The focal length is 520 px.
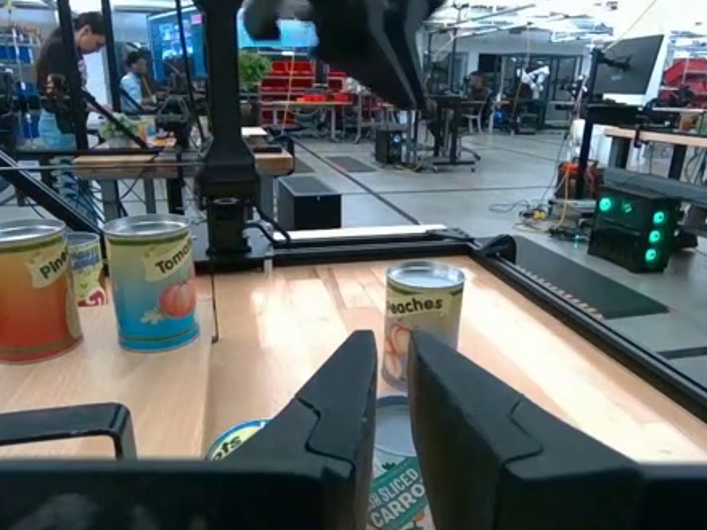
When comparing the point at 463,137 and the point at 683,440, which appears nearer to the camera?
the point at 683,440

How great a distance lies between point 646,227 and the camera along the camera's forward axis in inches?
119.16

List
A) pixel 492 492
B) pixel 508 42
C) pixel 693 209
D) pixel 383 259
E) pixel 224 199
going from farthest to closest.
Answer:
pixel 508 42 > pixel 693 209 > pixel 383 259 > pixel 224 199 > pixel 492 492

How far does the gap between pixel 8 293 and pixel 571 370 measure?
0.49 metres

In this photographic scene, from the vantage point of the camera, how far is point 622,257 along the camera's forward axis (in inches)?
125.48

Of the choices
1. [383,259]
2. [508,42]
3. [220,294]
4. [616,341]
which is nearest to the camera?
[616,341]

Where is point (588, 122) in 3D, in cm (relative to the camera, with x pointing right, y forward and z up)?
(145.3, 321.8, 87.9)

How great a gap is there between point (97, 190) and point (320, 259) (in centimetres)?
169.8

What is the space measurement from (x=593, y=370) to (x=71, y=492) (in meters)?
0.53

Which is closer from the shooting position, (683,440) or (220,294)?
(683,440)

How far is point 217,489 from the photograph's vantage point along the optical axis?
0.03 meters

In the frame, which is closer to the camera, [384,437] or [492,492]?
[492,492]

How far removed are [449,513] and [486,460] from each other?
0.02 m

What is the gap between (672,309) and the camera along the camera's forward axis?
2615 millimetres

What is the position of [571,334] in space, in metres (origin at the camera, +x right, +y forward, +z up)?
(0.236, 0.562, -0.076)

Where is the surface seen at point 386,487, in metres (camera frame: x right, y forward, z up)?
(0.018, 0.285, -0.123)

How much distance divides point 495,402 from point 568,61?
538.3 centimetres

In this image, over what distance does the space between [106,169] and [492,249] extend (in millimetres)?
1589

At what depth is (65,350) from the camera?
419 mm

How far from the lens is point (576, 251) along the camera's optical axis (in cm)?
346.4

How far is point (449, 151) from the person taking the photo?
502.3 centimetres

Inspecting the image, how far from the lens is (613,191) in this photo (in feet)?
10.53

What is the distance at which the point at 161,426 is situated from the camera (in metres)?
0.33
